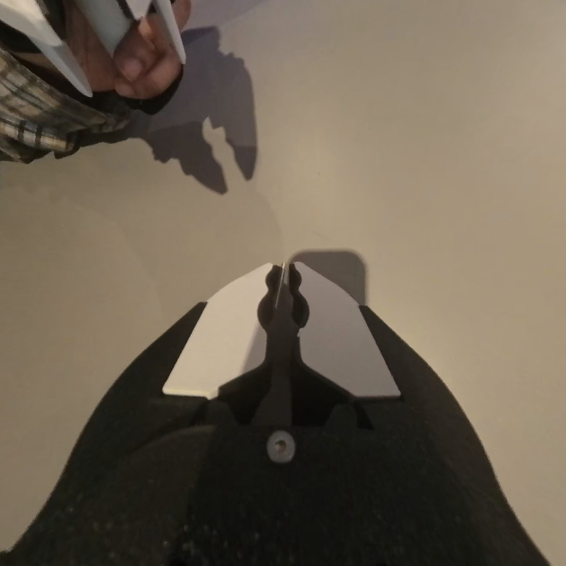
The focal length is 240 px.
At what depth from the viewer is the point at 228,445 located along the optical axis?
0.05 m

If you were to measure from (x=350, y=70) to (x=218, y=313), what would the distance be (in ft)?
0.69

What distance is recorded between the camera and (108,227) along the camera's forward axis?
20.4cm

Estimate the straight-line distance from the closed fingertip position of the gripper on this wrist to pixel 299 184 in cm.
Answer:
6.6

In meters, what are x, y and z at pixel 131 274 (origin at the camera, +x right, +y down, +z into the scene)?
(-0.119, -0.007, 0.186)

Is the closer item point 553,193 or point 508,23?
point 553,193

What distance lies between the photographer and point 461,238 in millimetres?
134

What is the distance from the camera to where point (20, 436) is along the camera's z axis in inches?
6.93

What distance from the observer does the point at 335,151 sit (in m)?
0.17

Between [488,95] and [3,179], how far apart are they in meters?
0.45

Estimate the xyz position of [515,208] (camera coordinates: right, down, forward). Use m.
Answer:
(0.128, -0.041, 0.131)

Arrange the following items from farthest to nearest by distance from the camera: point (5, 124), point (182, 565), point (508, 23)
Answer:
point (5, 124), point (508, 23), point (182, 565)

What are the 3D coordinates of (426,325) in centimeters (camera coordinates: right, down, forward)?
(7.8, 2.3, 12.8)

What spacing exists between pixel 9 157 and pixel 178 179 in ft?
0.75

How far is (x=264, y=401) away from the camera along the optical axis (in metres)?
0.14

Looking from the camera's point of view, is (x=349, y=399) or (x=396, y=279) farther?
(x=396, y=279)

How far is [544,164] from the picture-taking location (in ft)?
0.43

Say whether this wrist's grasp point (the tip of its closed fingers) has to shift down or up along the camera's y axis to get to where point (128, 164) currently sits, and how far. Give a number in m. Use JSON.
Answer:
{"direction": "up", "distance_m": 0.099}

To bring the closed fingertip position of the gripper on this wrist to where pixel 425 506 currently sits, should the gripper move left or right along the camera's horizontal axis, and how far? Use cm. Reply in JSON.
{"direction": "right", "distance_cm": 2.5}

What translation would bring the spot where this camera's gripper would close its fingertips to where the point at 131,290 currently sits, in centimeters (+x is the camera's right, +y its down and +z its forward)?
(-11.6, 1.5, 3.9)

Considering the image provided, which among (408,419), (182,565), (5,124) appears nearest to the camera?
(182,565)

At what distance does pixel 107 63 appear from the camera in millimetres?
155

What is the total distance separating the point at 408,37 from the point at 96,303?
309mm

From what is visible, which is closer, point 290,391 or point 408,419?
point 408,419

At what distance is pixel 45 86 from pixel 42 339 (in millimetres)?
187

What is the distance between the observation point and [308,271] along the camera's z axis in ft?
0.38

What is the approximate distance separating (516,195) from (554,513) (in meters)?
0.15
